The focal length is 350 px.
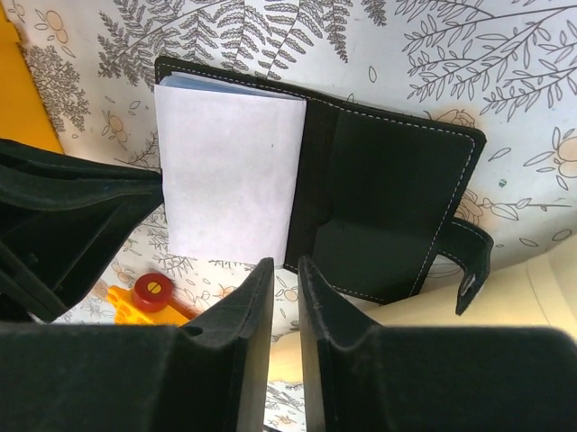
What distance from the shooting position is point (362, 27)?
13.8 centimetres

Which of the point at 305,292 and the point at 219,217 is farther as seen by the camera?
the point at 219,217

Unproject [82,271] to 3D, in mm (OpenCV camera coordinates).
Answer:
(-99, 25, 169)

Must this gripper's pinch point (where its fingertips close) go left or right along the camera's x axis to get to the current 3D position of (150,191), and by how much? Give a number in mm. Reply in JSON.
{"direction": "left", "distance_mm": 70}

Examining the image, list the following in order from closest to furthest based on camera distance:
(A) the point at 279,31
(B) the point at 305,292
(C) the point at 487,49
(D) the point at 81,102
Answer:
(B) the point at 305,292 → (C) the point at 487,49 → (A) the point at 279,31 → (D) the point at 81,102

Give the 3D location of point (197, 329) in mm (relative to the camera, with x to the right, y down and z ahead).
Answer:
(-19, 23, 74)

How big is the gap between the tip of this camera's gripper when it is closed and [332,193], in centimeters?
4.6

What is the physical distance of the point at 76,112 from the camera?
21.9 centimetres

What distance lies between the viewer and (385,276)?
0.185m

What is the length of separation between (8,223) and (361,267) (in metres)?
0.153

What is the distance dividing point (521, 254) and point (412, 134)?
0.244 ft

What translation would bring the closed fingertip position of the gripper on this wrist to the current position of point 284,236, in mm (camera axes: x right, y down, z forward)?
(-1, -11, 45)

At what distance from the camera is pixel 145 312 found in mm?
255

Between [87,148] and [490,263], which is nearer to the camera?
[490,263]

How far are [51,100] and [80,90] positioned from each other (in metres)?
0.029

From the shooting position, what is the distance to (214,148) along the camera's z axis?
16.7cm

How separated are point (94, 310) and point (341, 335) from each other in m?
0.339

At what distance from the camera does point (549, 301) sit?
0.125 meters

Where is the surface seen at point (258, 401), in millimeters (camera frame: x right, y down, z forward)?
(-7, 42, 82)

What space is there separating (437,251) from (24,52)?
26.0 cm

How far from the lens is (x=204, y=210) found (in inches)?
7.32

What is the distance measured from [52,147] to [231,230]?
14.5 centimetres

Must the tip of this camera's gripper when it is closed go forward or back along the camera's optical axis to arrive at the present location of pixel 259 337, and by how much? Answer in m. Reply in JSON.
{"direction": "back", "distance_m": 0.068}

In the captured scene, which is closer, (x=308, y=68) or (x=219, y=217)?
(x=308, y=68)

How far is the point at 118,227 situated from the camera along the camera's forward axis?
179 mm

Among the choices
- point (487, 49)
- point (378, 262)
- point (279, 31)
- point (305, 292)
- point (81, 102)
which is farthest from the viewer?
point (81, 102)

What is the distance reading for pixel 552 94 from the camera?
0.412ft
